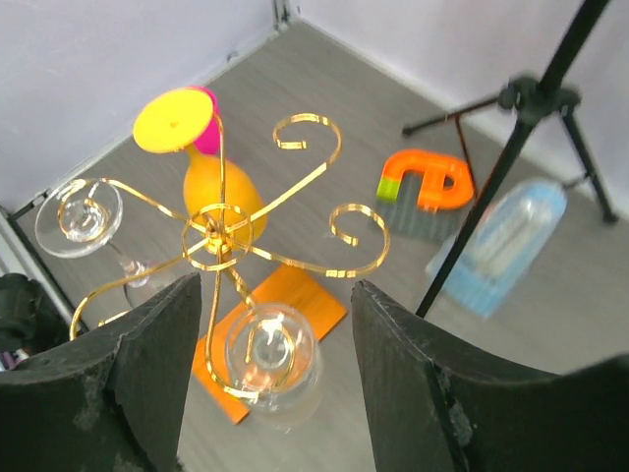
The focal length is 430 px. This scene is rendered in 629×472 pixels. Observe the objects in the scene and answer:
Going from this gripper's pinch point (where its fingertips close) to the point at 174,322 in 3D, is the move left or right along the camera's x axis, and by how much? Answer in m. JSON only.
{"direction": "left", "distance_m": 0.022}

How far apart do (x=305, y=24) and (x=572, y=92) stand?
652 mm

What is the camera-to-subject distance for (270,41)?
2.994 ft

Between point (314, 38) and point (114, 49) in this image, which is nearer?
point (114, 49)

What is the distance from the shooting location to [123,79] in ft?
2.590

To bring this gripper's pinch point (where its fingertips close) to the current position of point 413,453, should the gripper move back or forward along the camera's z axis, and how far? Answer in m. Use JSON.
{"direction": "back", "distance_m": 0.067}

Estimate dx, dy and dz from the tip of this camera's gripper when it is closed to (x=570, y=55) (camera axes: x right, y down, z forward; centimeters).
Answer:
(24.2, -17.8, 24.6)

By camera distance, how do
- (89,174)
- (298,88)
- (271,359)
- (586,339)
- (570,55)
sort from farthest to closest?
(298,88), (89,174), (586,339), (570,55), (271,359)

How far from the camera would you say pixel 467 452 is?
0.207 ft

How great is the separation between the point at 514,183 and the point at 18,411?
0.763 meters

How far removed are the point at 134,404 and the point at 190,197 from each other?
37.5cm

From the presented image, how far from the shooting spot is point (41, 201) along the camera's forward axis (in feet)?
2.509

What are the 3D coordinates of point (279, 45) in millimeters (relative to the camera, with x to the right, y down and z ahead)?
(-76, -407, 904)

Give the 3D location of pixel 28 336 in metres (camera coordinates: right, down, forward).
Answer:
(-0.372, 0.131, 0.522)

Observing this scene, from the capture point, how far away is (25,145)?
0.726 meters

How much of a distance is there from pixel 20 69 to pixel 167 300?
0.742 m

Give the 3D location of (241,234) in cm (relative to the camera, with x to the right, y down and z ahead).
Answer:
(-5.9, -0.1, 33.6)

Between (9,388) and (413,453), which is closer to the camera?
(9,388)

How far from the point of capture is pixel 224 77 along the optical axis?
0.867 meters

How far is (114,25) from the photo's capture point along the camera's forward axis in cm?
71.4

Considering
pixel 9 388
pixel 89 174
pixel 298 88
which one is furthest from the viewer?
pixel 298 88

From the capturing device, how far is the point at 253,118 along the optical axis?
2.649 feet

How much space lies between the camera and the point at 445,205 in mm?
671

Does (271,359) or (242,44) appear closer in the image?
(271,359)

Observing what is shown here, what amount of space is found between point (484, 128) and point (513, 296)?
309 mm

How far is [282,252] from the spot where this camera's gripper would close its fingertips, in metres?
0.524

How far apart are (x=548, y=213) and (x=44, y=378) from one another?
1.584 ft
